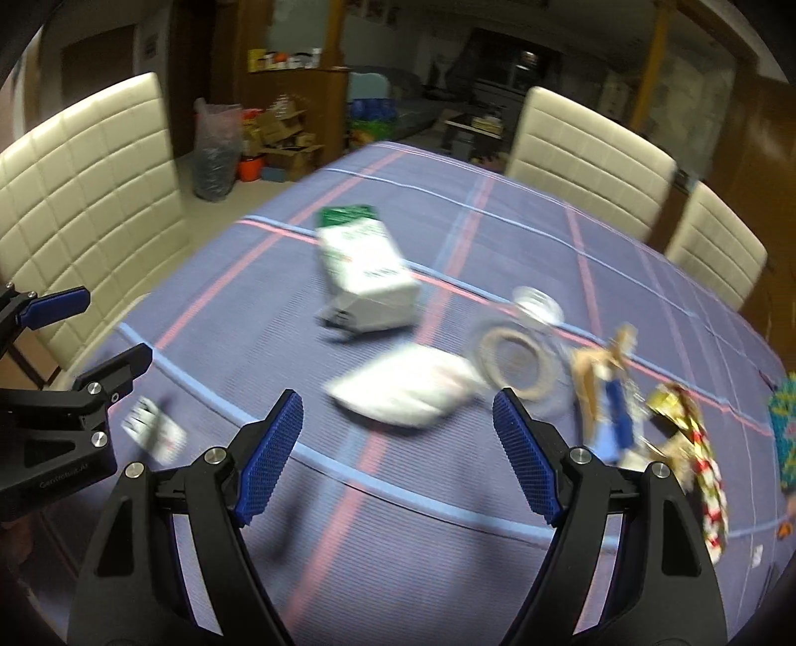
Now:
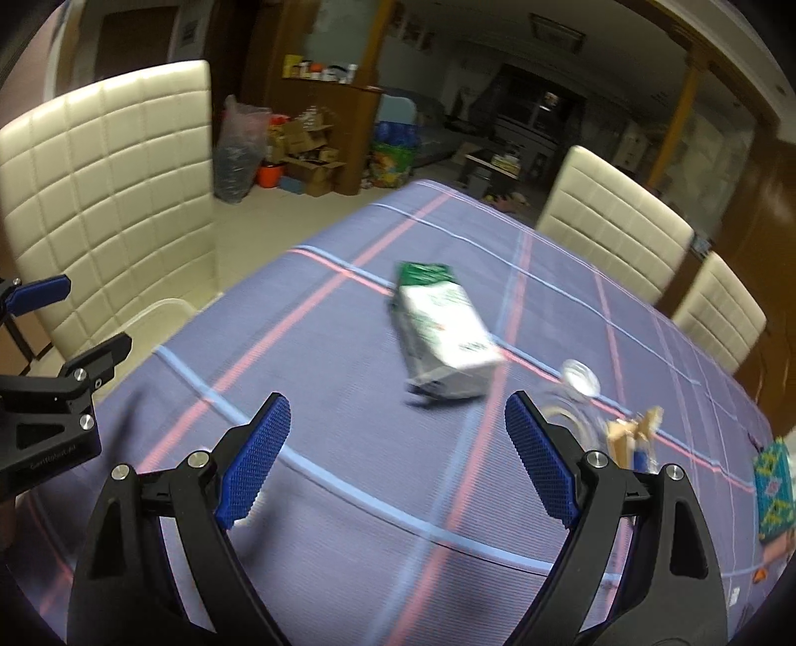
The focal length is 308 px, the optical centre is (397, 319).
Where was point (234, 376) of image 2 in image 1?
[172, 335]
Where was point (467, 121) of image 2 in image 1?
[445, 89]
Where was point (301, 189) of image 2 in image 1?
[283, 177]
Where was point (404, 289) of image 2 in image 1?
[320, 231]
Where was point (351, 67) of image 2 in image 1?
[315, 51]
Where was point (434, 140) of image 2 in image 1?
[411, 111]
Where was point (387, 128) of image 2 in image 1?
[361, 105]
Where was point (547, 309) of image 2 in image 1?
[504, 242]
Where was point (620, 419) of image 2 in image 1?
[590, 348]
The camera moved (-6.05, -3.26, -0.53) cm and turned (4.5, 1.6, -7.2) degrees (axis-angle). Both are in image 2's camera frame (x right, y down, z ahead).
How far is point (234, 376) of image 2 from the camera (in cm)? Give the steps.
Same point in image 1: (172, 335)
Lens distortion: too large to triangulate
Estimated depth ≈ 17.5 cm
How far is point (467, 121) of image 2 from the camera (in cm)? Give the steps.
Same point in image 1: (445, 89)
Lens distortion: too large to triangulate
Estimated depth ≈ 484.1 cm
